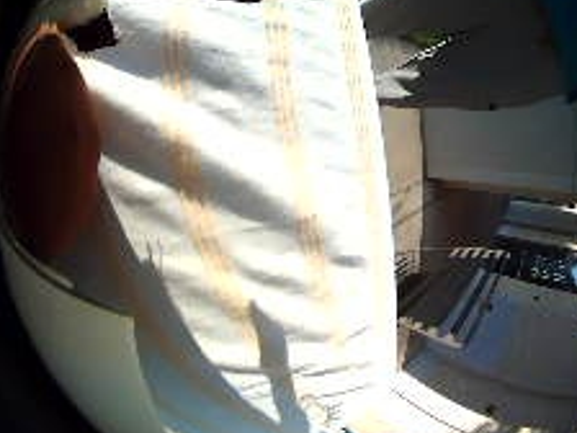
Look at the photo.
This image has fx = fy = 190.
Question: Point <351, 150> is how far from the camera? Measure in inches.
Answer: 5.5 inches

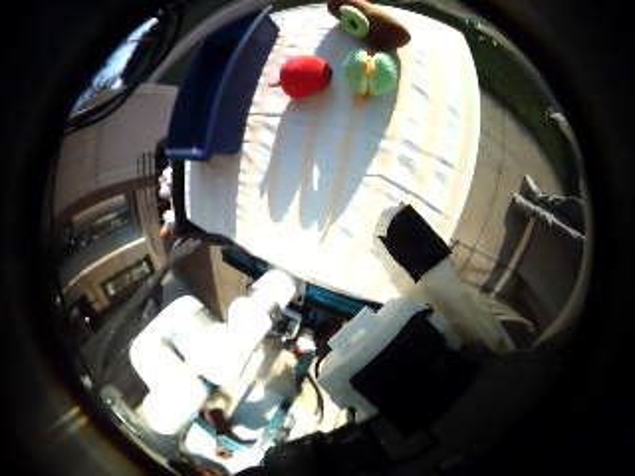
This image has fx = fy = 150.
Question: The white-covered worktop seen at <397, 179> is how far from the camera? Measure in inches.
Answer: 8.4 inches

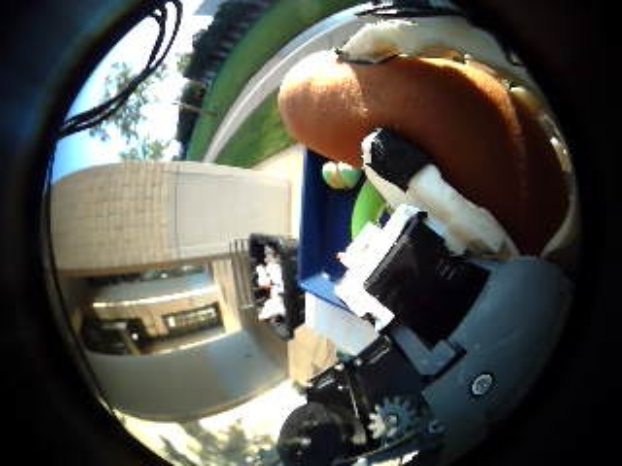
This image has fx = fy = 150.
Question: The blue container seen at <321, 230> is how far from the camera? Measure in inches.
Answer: 16.5 inches

